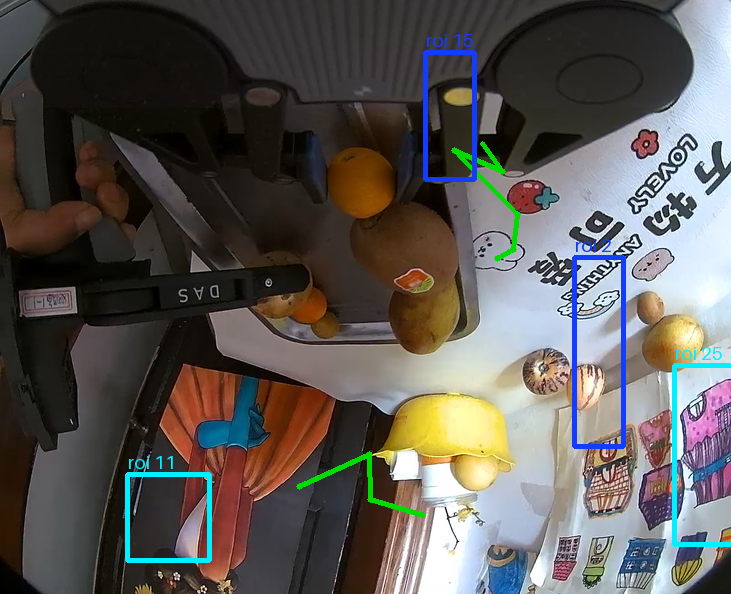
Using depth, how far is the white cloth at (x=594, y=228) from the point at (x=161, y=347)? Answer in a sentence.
distance from the white cloth at (x=594, y=228) to the point at (x=161, y=347) is roughly 1.466 m

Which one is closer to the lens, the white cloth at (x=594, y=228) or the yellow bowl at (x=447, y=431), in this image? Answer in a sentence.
The white cloth at (x=594, y=228) and the yellow bowl at (x=447, y=431) differ in depth, and the closer of them is the white cloth.

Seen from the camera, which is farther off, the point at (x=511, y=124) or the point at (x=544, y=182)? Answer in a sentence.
Between the point at (x=544, y=182) and the point at (x=511, y=124), the one that lies farther from the camera is the point at (x=544, y=182).

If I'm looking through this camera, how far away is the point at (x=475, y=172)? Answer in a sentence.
The distance from the camera to the point at (x=475, y=172) is 0.171 m.

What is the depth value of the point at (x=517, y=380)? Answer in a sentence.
The image puts the point at (x=517, y=380) at a depth of 0.383 m.

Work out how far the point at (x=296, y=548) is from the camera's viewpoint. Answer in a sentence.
The z-distance from the camera to the point at (x=296, y=548) is 0.593 m.

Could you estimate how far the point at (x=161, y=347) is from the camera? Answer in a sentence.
Along the camera's viewing axis, the point at (x=161, y=347) is 1.215 m out.

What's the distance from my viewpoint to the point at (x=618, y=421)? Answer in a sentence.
The point at (x=618, y=421) sits 0.274 m from the camera.

